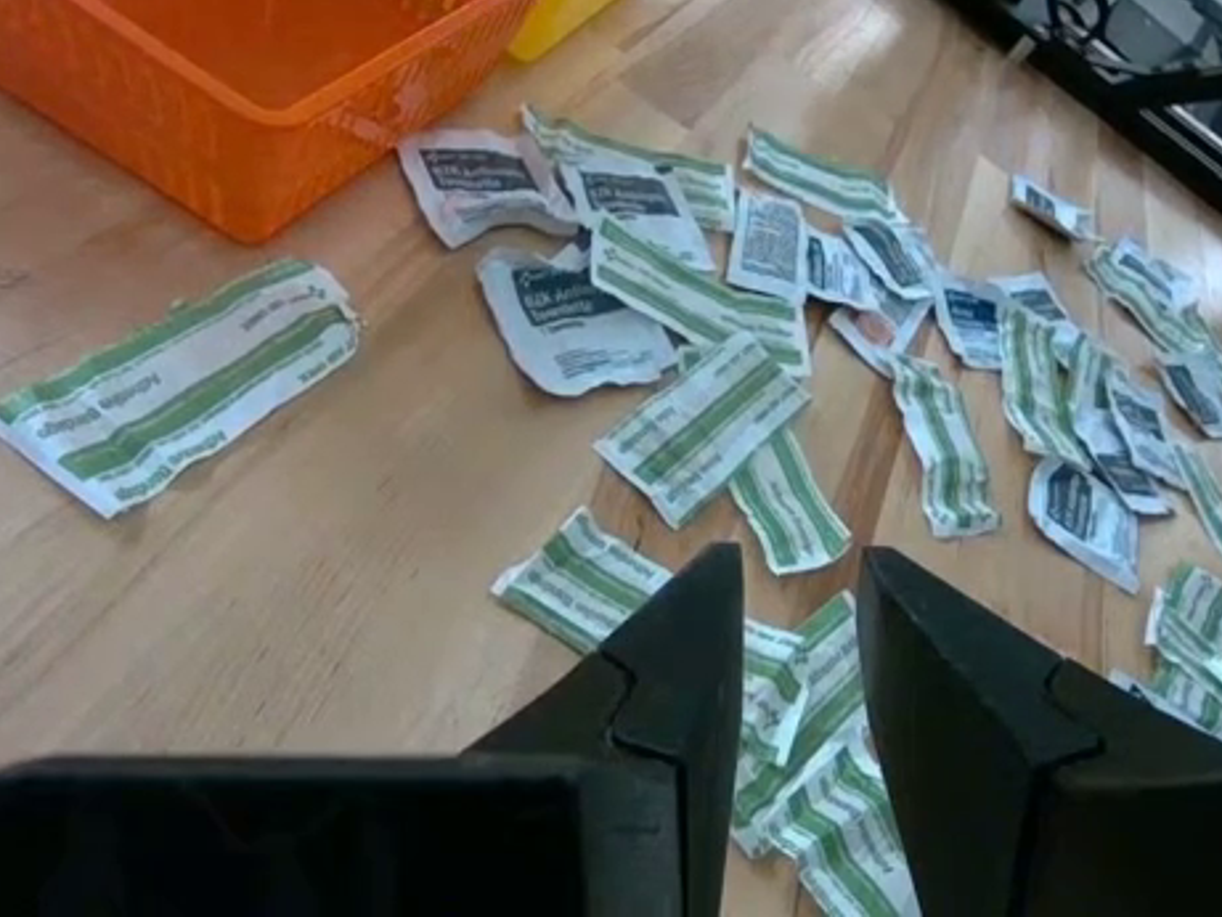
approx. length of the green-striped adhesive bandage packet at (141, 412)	8.1 cm
